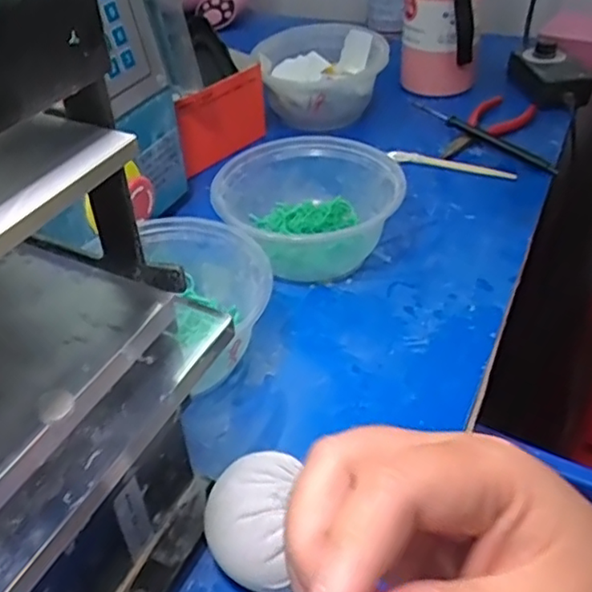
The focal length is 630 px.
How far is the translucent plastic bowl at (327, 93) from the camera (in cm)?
64.6
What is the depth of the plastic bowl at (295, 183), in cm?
46.8
